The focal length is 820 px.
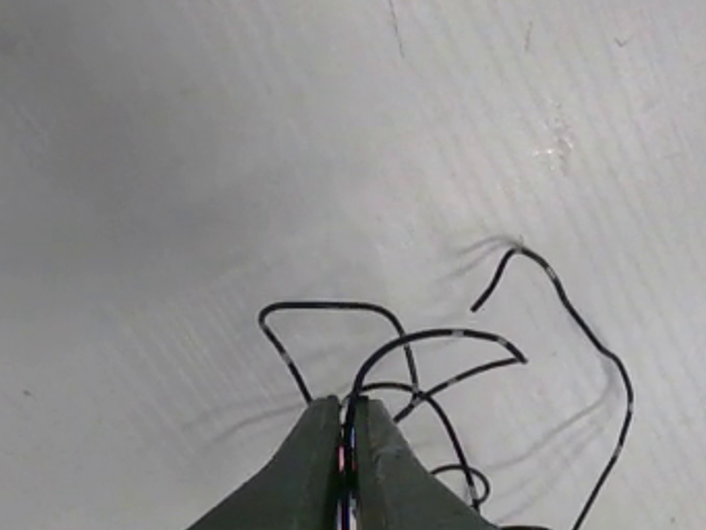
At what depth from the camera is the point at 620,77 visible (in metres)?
0.180

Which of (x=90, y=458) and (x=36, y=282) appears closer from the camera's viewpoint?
(x=36, y=282)

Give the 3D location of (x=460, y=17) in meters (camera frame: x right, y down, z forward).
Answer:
(0.022, -0.051, 0.171)

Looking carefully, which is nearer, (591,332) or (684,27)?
(684,27)

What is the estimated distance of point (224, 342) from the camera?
0.196m

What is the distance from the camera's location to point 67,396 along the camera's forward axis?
0.648 feet

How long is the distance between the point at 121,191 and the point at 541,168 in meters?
0.094

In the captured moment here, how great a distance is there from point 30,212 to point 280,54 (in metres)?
0.064

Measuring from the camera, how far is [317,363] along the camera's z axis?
0.201m

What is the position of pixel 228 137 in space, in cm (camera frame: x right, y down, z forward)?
(-2.6, -2.7, 17.6)

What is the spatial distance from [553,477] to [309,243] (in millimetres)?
100

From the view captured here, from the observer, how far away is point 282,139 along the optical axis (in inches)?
6.98

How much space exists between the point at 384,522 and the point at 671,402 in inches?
6.17

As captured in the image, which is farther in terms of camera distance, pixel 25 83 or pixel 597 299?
pixel 597 299

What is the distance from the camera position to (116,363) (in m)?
0.195

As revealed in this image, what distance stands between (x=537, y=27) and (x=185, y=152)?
3.10 inches

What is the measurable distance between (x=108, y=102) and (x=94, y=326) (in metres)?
0.053

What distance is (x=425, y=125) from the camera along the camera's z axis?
17.9 cm

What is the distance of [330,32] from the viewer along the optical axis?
0.555 feet

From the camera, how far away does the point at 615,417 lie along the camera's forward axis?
218 mm

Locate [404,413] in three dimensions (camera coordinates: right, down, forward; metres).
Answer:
(0.014, 0.039, 0.210)
